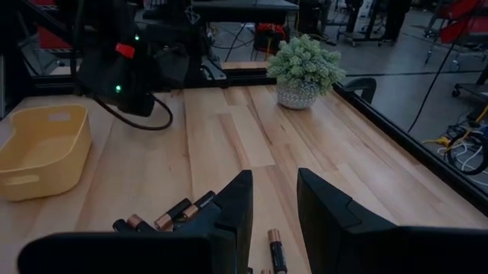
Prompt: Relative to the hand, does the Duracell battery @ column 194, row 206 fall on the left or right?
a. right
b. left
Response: b

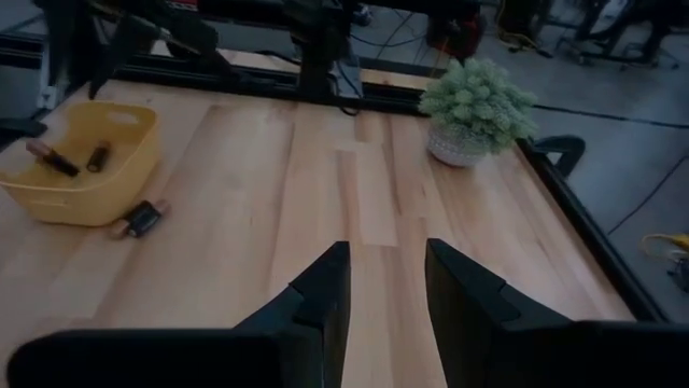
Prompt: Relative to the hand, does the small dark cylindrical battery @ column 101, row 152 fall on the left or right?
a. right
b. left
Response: b

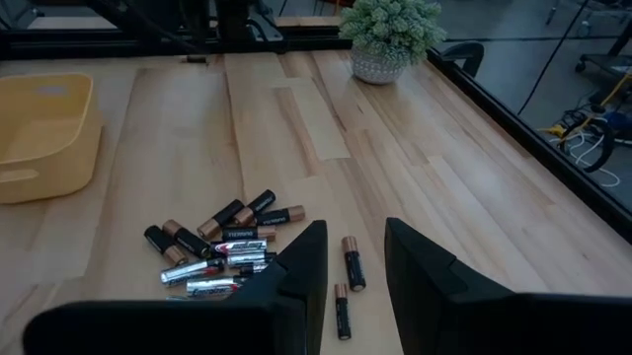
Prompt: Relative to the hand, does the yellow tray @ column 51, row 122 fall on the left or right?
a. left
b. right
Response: a

